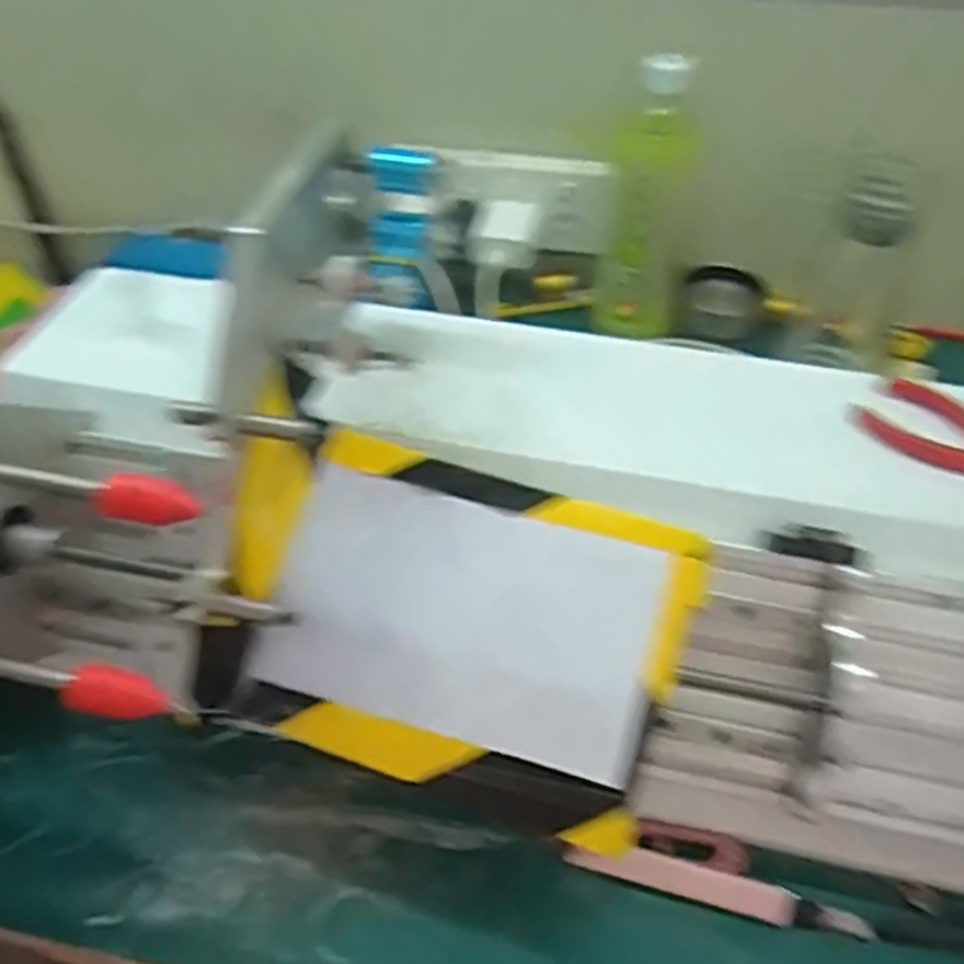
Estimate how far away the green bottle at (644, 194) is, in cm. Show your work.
Opposite edges: (671, 52), (621, 335)
Real size parallel to the image plane ≈ 21.9 cm
Apparent size = √((671 - 621)² + (335 - 52)²) = 287 px
Focal length ≈ 850 px
Distance from the camera = focal length · real size / apparent size = 850 · 21.9 / 287 = 64.9 cm
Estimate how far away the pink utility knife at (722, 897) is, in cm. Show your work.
Opposite edges: (567, 850), (876, 939)
Real size parallel to the image plane ≈ 15.6 cm
Apparent size = √((876 - 567)² + (939 - 850)²) = 322 px
Distance from the camera = focal length · real size / apparent size = 850 · 15.6 / 322 = 41.2 cm
